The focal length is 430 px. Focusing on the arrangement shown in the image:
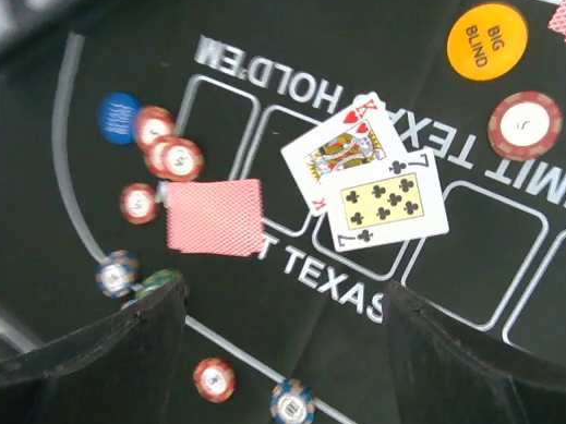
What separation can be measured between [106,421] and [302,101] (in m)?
0.299

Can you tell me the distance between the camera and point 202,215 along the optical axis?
39.5 cm

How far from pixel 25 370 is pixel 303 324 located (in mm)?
305

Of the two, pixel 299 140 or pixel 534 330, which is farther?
pixel 299 140

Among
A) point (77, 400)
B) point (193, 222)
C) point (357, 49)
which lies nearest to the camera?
point (77, 400)

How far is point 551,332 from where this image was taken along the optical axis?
287mm

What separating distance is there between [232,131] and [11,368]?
1.044 feet

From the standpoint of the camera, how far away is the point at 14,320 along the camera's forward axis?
0.521 m

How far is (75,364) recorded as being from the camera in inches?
2.97

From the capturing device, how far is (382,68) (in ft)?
1.054

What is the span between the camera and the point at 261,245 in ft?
1.224

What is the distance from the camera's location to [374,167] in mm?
329

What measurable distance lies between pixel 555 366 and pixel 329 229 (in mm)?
272

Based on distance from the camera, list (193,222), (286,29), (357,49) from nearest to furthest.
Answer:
(357,49)
(286,29)
(193,222)

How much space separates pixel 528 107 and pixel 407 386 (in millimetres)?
223

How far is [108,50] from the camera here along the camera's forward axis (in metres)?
0.426

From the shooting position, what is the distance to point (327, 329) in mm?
354

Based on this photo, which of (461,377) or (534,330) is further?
(534,330)

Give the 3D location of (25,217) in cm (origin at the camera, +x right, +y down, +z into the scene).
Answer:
(-29.9, 0.6, 49.5)

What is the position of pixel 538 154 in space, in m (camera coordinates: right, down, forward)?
(0.161, -0.036, 0.268)

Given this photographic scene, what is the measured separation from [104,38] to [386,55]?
27.9 cm

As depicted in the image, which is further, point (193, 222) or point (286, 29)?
point (193, 222)

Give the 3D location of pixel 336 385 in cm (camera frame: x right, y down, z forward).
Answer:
(4.5, 14.7, 35.4)
